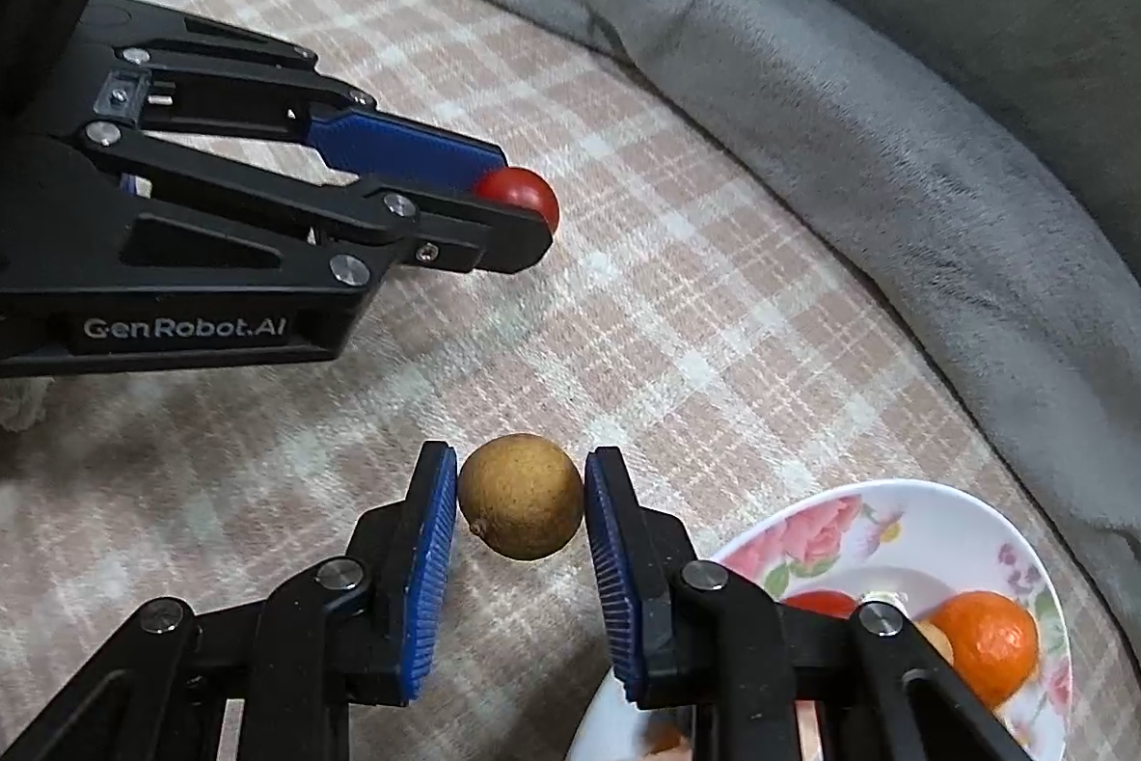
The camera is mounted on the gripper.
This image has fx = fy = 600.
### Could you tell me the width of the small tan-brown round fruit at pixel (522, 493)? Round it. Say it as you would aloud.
one inch

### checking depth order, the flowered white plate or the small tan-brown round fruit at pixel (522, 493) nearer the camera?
the small tan-brown round fruit

